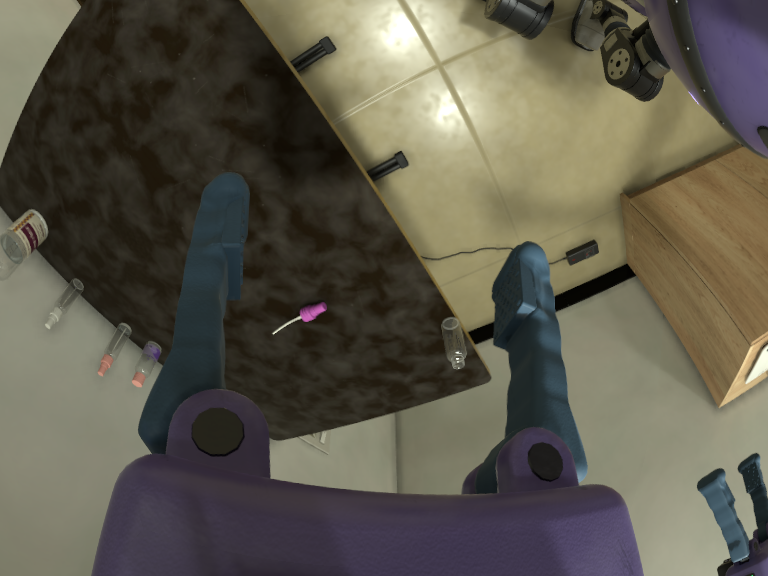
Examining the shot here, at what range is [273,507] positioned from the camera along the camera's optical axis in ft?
0.12

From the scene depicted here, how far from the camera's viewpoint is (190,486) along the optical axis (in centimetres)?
3.5

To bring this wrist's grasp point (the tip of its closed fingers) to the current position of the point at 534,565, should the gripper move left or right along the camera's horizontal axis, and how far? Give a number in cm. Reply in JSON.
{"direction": "right", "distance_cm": 2.2}

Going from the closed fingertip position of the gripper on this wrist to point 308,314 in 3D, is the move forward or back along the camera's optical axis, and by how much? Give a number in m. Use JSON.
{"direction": "forward", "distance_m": 0.386}

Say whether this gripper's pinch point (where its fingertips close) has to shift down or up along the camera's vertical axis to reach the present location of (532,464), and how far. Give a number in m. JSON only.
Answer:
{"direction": "down", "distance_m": 0.056}

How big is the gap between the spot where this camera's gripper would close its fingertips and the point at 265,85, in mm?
303

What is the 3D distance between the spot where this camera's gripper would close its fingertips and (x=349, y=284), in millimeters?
379

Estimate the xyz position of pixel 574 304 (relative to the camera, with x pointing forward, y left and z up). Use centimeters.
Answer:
(146.3, -86.7, -7.5)

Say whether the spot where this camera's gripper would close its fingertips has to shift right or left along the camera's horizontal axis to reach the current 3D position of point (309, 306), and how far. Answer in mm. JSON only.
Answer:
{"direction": "left", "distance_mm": 111}

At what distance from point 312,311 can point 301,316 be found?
20mm

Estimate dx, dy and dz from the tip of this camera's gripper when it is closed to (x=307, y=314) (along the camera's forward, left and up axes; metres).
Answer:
(0.387, 0.113, -0.060)

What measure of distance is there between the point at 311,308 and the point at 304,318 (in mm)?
19

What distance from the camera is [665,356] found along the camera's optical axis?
1055 millimetres

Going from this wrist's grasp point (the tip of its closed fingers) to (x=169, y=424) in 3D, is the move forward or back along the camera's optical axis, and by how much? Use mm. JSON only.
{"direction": "back", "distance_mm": 81}

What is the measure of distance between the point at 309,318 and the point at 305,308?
0.64 inches

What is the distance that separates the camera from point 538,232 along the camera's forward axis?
1320mm

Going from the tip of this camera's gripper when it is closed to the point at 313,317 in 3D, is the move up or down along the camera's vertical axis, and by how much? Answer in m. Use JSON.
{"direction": "down", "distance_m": 0.065}

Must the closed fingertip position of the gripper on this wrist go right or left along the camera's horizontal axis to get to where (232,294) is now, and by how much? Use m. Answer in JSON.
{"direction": "left", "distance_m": 0.045}

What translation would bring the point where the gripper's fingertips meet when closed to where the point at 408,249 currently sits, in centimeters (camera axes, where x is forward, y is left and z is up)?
(33.7, -3.3, 3.1)

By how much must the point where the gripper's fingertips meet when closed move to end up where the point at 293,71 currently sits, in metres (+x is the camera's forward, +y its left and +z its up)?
(0.188, 0.095, 0.210)
